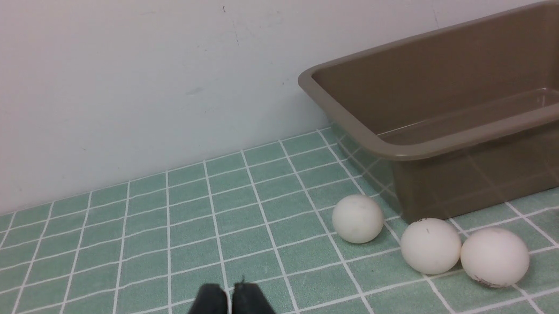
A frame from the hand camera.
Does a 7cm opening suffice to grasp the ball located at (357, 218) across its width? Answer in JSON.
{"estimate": true}
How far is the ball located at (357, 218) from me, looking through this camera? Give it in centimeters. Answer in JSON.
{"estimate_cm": 37.9}
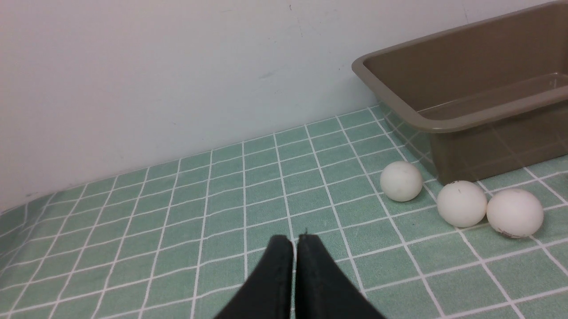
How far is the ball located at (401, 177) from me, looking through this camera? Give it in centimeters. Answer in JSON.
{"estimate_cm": 37.9}
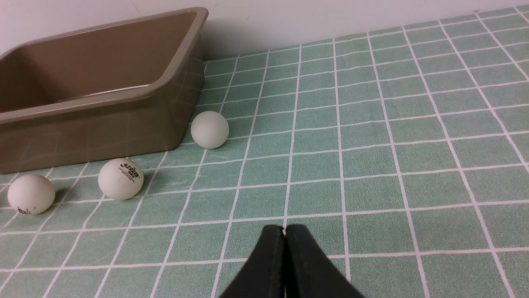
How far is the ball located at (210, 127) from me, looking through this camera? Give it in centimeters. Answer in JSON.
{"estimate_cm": 38.0}
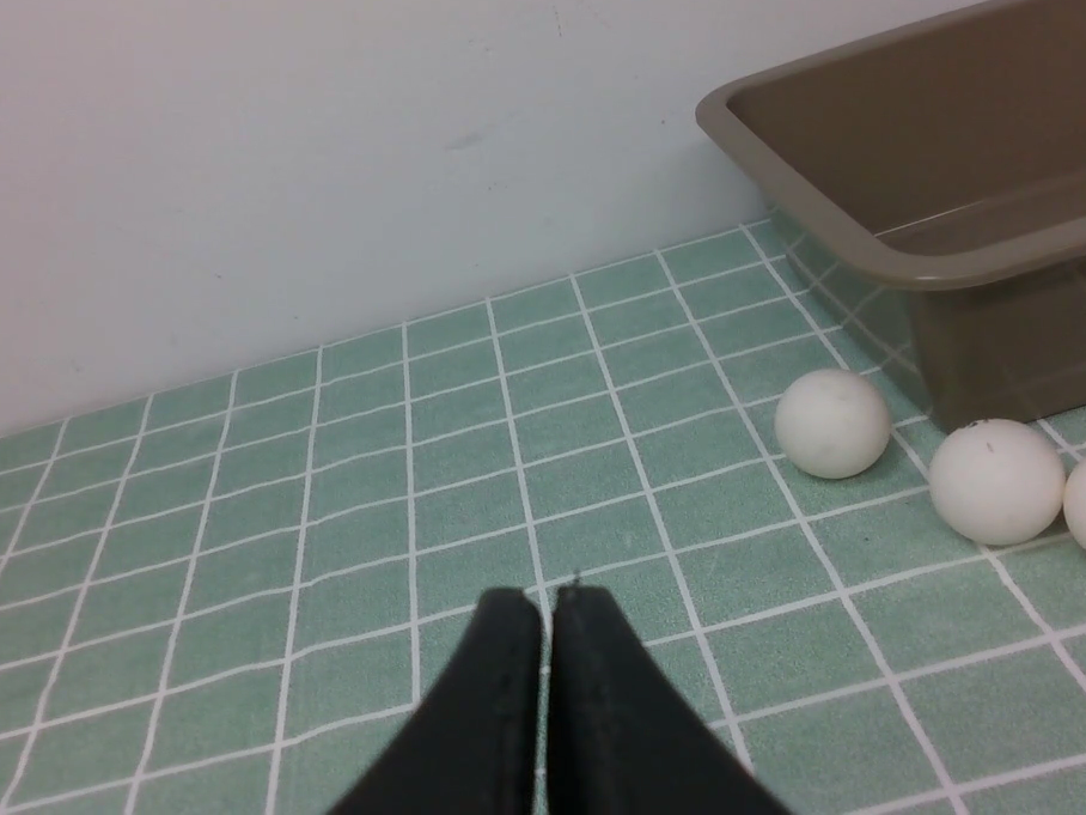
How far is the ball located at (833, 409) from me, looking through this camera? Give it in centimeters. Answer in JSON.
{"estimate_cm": 37.8}
